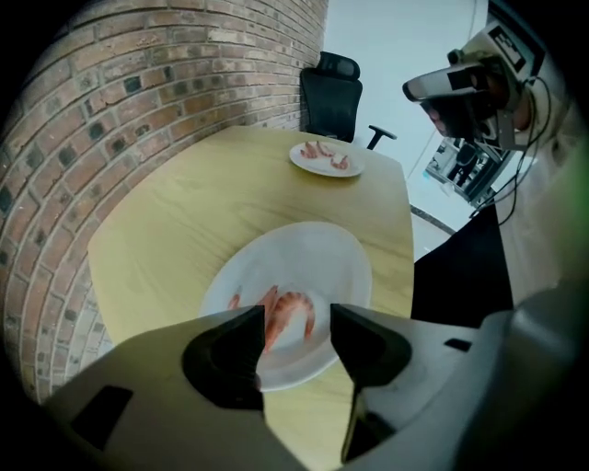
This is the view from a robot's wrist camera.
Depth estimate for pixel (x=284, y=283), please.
0.130 metres.
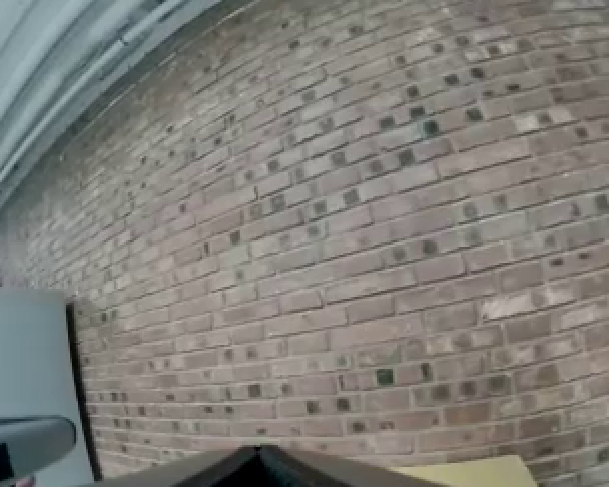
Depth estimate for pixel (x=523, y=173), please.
0.686 metres.
